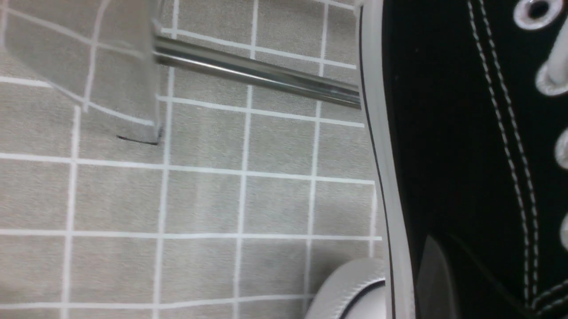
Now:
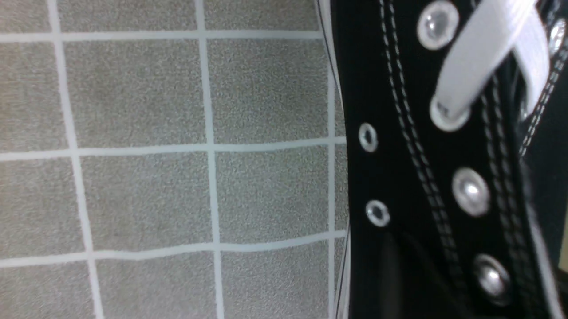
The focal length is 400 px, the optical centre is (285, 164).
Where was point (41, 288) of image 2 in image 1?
out of view
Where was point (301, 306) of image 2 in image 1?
out of view
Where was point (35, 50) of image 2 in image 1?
out of view
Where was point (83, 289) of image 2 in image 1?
out of view
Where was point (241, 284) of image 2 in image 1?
out of view
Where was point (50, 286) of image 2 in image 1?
out of view
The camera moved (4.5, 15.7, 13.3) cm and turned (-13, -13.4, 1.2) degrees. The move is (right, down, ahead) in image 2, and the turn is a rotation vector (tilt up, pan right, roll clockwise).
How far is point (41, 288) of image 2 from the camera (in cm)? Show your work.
Match in image 1: out of view, so can't triangulate
Estimated depth ≈ 15.9 cm
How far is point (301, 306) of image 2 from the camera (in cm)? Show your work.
Match in image 1: out of view, so can't triangulate
Estimated depth ≈ 18.0 cm
